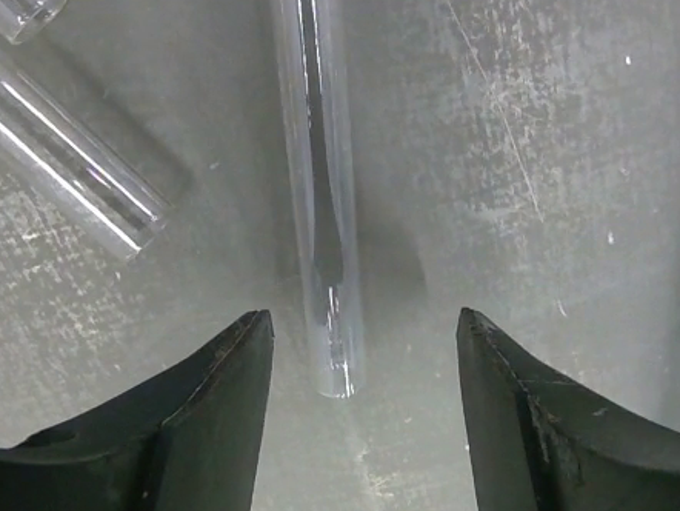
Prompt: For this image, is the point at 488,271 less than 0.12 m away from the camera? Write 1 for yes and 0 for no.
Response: 0

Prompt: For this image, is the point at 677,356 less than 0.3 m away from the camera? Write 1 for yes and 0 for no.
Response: 1

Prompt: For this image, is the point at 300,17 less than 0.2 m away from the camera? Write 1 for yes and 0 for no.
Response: 1

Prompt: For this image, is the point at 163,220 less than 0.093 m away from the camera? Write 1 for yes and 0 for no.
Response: 0

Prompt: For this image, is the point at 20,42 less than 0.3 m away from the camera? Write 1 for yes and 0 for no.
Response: 1

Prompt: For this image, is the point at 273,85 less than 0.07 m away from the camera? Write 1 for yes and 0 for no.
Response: 0

